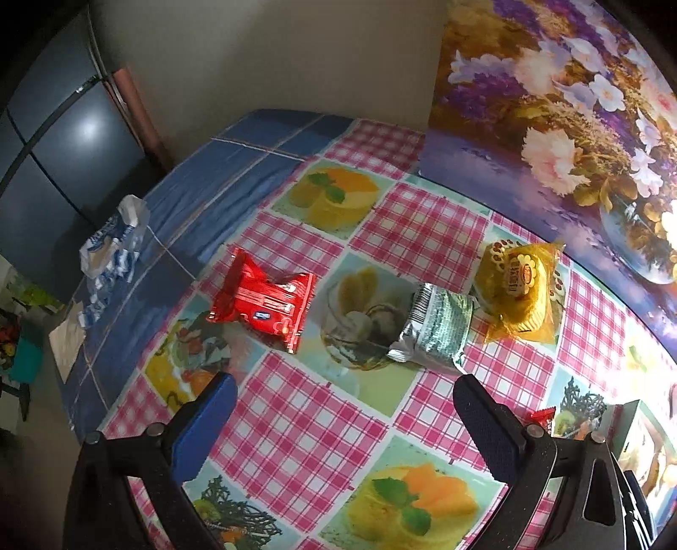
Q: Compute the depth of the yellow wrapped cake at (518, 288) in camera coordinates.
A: 18.6 cm from the camera.
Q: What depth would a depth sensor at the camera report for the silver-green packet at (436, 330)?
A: Estimated at 19.0 cm.
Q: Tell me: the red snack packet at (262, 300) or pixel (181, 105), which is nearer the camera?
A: The red snack packet at (262, 300) is in front.
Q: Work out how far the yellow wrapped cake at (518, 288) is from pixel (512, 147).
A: approx 15.9 cm
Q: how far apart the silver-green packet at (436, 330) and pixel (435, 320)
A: Roughly 0.9 cm.
